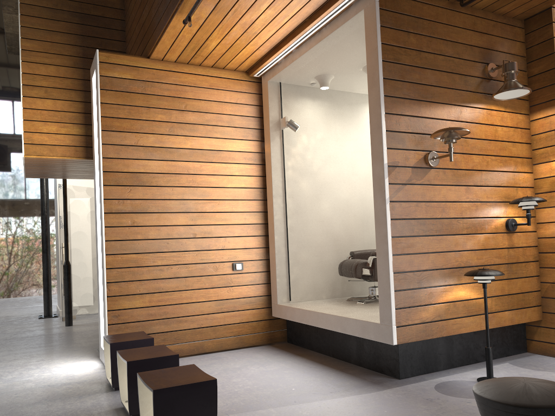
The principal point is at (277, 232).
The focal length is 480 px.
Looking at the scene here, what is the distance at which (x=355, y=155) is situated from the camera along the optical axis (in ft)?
19.0

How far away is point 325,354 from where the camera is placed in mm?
4735

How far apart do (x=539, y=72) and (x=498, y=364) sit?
8.58 ft

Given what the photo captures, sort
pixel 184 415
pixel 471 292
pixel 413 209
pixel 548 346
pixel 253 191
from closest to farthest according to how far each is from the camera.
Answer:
1. pixel 184 415
2. pixel 413 209
3. pixel 471 292
4. pixel 548 346
5. pixel 253 191

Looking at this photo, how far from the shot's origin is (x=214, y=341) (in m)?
5.06

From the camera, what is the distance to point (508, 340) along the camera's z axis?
4.37m

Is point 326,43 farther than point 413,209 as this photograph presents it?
Yes

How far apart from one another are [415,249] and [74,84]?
439 cm

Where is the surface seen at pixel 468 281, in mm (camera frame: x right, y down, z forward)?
(1566, 405, 3935)

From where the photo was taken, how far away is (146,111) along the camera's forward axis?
4.85 meters

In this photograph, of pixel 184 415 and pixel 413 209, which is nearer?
pixel 184 415

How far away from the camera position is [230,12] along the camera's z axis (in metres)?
4.01

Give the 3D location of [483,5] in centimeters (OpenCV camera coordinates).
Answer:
(175, -193, 408)

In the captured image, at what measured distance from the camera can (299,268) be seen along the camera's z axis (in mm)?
5358

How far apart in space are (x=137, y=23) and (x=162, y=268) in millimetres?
2734

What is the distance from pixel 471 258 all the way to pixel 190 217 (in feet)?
8.98

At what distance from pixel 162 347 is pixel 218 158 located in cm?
233

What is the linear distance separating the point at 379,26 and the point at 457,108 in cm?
95

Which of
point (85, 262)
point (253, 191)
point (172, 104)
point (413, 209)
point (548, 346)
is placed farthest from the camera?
point (85, 262)

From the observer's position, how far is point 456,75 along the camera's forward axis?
13.1ft

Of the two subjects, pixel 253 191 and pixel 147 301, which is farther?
pixel 253 191

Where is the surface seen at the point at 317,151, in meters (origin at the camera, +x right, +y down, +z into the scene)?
(0.46, -0.93, 5.54)

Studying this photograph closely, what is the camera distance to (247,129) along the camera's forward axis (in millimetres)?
5350
